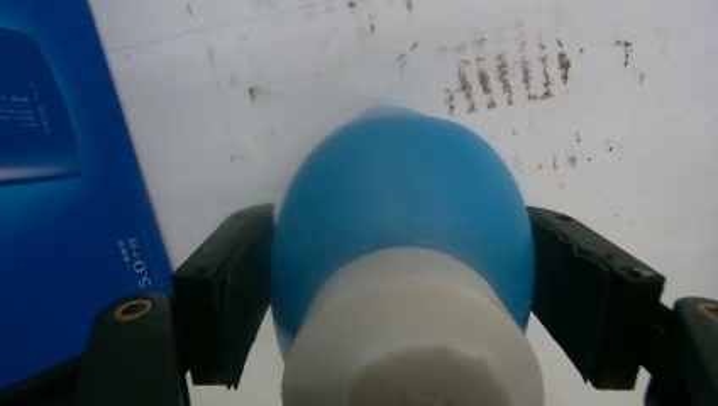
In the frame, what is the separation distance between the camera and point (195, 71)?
0.220 m

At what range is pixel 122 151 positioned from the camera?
0.222 m

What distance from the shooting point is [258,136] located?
22.7 centimetres

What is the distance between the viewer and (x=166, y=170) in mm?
235

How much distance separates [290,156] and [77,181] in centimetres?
11.1

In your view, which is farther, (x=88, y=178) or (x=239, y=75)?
(x=239, y=75)

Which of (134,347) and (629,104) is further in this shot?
(629,104)

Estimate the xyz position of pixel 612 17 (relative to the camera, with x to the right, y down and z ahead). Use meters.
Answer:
(0.139, -0.103, 0.201)

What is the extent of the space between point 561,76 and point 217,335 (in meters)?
0.223

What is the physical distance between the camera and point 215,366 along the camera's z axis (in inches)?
2.76

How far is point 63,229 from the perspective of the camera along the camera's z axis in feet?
0.579

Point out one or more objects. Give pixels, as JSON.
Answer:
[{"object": "blue rubber bulb", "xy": [398, 220]}]

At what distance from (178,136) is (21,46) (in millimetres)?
80

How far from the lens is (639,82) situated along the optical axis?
0.208 meters

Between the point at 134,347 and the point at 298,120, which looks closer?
the point at 134,347

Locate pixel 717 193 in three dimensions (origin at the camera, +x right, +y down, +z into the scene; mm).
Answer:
(217, -6, 222)

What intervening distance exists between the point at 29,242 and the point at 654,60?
12.93 inches

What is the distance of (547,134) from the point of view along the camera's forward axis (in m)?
0.218
